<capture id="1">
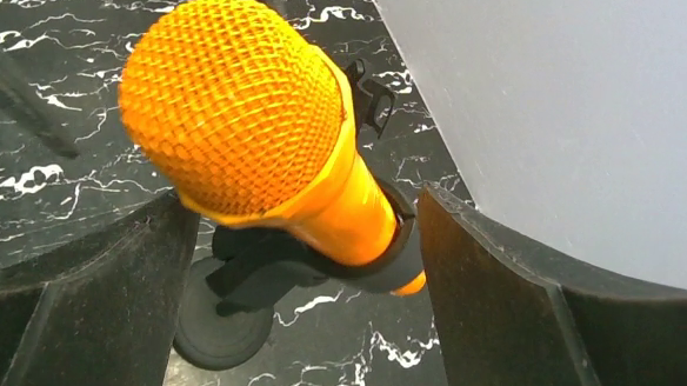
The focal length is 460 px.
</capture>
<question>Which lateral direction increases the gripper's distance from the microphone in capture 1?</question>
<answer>right</answer>
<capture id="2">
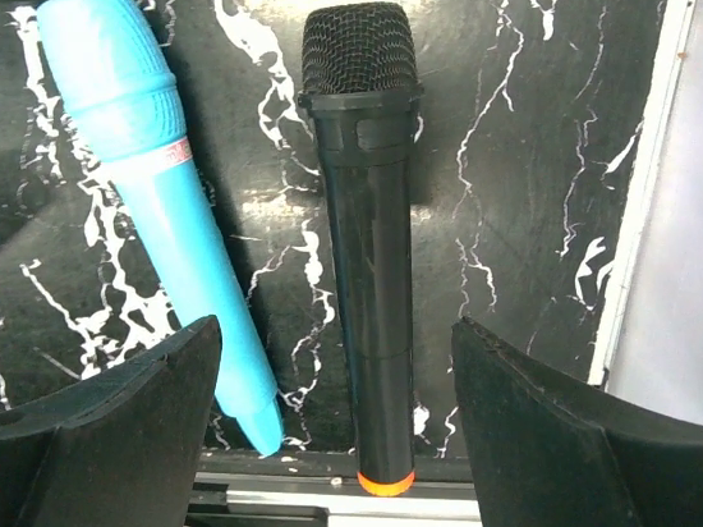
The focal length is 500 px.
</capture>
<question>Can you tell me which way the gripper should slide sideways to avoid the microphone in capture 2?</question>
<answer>right</answer>
